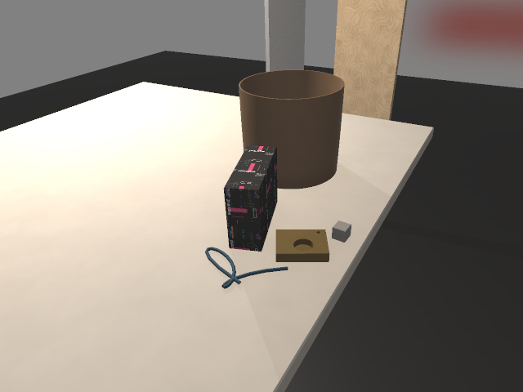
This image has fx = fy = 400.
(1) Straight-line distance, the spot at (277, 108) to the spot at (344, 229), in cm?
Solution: 24.0
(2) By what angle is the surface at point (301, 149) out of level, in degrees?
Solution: 89
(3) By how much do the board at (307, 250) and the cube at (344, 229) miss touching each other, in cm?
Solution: 1.0
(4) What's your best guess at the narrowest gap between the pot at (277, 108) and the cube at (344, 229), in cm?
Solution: 14.8
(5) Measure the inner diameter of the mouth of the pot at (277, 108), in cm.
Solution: 19.6
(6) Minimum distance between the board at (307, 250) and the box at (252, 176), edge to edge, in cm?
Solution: 1.6
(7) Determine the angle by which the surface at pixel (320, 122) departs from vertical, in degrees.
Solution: 1
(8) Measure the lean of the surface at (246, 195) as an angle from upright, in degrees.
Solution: 0
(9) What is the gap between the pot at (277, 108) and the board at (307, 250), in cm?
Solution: 15.4
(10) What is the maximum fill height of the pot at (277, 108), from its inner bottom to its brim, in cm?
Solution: 17.5
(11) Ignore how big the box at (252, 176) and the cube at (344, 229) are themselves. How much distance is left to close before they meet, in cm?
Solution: 10.4
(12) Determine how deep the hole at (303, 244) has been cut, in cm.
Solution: 1.1
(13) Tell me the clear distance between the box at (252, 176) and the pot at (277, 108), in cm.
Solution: 4.5
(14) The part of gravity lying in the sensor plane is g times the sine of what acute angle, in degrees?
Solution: 59
